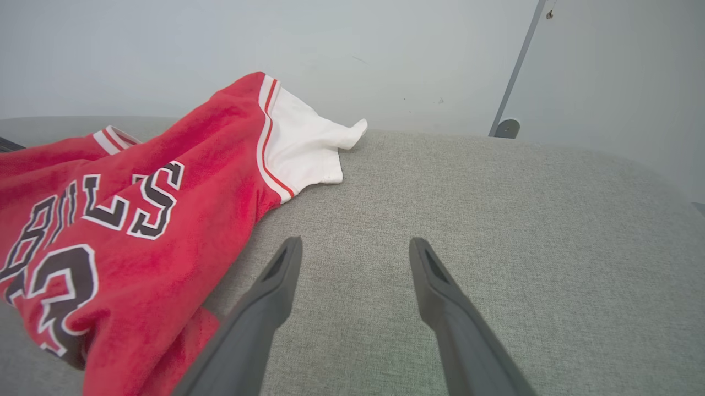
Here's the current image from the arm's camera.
less depth (pixel (651,212) vs pixel (524,291))	pixel (524,291)
distance pixel (651,212) to pixel (526,21)	12 in
depth to pixel (275,224)	9 in
point-to-point distance pixel (530,215)–pixel (275,224)	9 in
pixel (526,21) depth (from camera)	15 in
pixel (156,265) depth value	6 in
pixel (530,215) distance from lens	9 in
lens-to-pixel (324,347) distance	7 in
